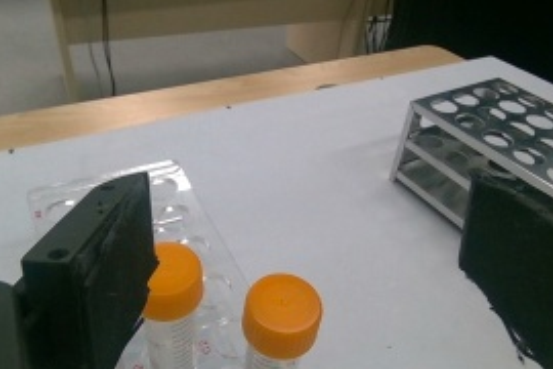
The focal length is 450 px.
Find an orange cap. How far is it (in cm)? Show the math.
Position in the image: (281, 304)
Opposite edges: (275, 358), (289, 275)
Size in the image = √((289 − 275)² + (358 − 275)²) = 84 px
Actual size ≈ 2.2 cm
Depth = focal length × actual size ÷ size in the image = 450 × 2.2 ÷ 84 = 11.8 cm
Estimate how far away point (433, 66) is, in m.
0.606
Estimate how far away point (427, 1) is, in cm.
135.8
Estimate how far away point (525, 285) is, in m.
0.085
